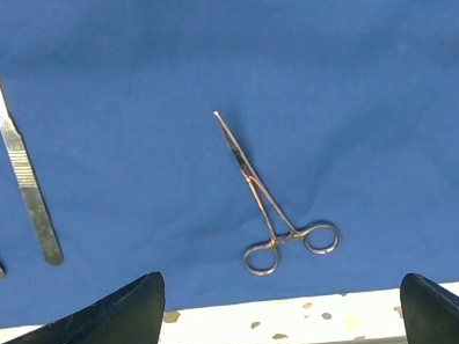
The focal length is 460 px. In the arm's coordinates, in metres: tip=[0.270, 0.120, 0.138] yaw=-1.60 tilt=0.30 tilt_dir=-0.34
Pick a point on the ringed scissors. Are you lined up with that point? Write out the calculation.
Ringed scissors: at (255, 183)
Where the gripper would land: (263, 136)
Offset right in the picture ≈ -0.005 m
Offset up in the picture ≈ -0.030 m
Picture right, in the arm's axes = (cos(yaw), sin(yaw)) = (cos(-1.60), sin(-1.60)) = (-0.029, -1.000)
Picture up, in the arm's axes = (-sin(yaw), cos(yaw)) = (1.000, -0.029)
Move = offset right * picture right + offset up * picture up = -0.005 * (-0.029, -1.000) + (-0.030) * (1.000, -0.029) = (-0.030, 0.006) m
Target = tip + move = (0.270, 0.120) + (-0.030, 0.006) = (0.240, 0.126) m
Distance to move = sqrt((-0.030)^2 + 0.006^2) = 0.031 m
Lined up (within 0.02 m)? 0.031 >= 0.02, so no
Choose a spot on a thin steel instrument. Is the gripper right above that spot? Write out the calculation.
Thin steel instrument: at (13, 139)
Where the gripper would land: (263, 136)
Offset right in the picture ≈ -0.132 m
Offset up in the picture ≈ 0.003 m
Picture right, in the arm's axes = (cos(yaw), sin(yaw)) = (cos(-1.60), sin(-1.60)) = (-0.029, -1.000)
Picture up, in the arm's axes = (-sin(yaw), cos(yaw)) = (1.000, -0.029)
Move = offset right * picture right + offset up * picture up = -0.132 * (-0.029, -1.000) + 0.003 * (1.000, -0.029) = (0.007, 0.132) m
Target = tip + move = (0.270, 0.120) + (0.007, 0.132) = (0.277, 0.252) m
Distance to move = sqrt(0.007^2 + 0.132^2) = 0.132 m
Lined up (within 0.02 m)? 0.132 >= 0.02, so no
